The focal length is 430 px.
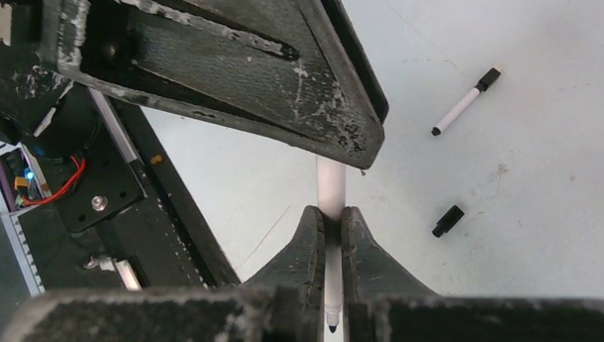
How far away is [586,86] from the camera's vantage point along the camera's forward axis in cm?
44.0

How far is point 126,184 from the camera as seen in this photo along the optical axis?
41.2 cm

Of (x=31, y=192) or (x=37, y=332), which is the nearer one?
(x=37, y=332)

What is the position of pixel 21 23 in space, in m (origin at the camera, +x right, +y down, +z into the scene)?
(-0.064, -0.034, 0.101)

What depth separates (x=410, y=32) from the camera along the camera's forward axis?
47.7cm

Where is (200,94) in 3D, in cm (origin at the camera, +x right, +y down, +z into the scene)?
(-2.8, -2.1, 12.0)

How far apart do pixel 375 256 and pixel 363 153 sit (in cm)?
3.2

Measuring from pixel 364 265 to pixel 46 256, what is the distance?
0.389 m

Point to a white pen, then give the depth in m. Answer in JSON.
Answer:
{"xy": [332, 187], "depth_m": 0.135}

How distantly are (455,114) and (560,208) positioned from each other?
136 millimetres

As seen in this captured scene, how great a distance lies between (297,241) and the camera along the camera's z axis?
0.362ft

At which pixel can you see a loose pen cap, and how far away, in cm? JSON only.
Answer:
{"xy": [448, 221], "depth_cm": 38.2}

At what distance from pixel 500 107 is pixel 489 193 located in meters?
0.100

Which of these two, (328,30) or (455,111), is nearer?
(328,30)

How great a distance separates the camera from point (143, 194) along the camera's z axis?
412 mm

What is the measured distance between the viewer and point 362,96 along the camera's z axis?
0.113 meters

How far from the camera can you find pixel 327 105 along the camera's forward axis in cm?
11.6

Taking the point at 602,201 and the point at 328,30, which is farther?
the point at 602,201

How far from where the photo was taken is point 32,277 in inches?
15.32
